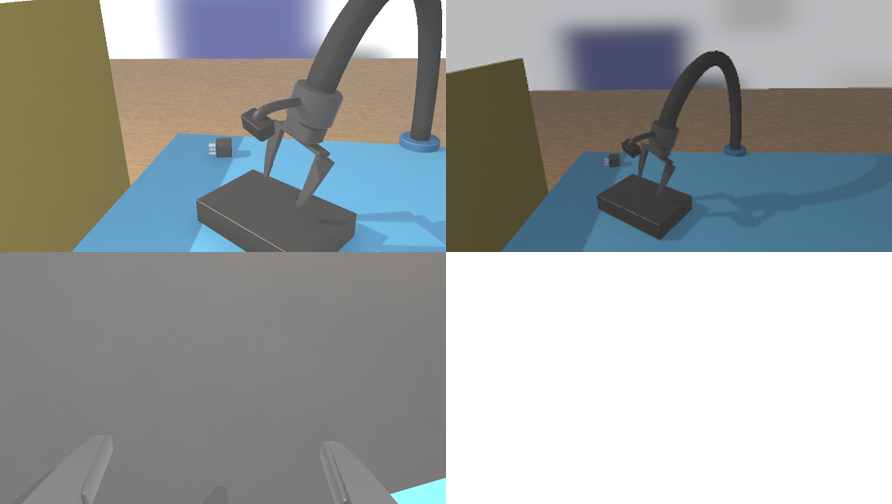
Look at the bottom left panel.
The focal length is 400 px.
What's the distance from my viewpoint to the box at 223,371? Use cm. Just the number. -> 17.6
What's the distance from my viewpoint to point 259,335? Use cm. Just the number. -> 17.5
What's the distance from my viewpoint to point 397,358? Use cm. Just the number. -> 19.2
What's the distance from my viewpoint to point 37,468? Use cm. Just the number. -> 17.0
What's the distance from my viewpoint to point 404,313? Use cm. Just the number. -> 18.6
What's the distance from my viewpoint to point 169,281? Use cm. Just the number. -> 16.1
